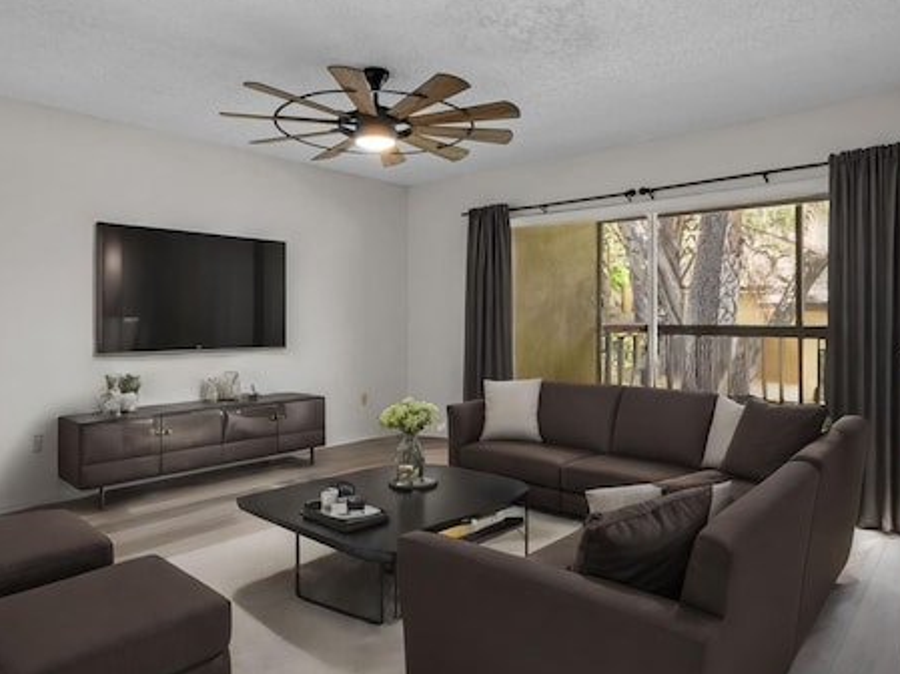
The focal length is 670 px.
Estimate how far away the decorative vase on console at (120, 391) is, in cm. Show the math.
Edge pixels: (118, 374), (118, 415)
True span ≈ 28.4 cm
Span in the image = 415 - 374 = 41 px
Distance from the camera = focal length × true span / span in the image = 670 × 28.4 / 41 = 464.1 cm
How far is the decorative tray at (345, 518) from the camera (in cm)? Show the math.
Edge pixels: (301, 515), (388, 521)
True span ≈ 37.0 cm
Span in the image = √((388 - 301)² + (521 - 515)²) = 87 px
Distance from the camera = focal length × true span / span in the image = 670 × 37.0 / 87 = 284.9 cm
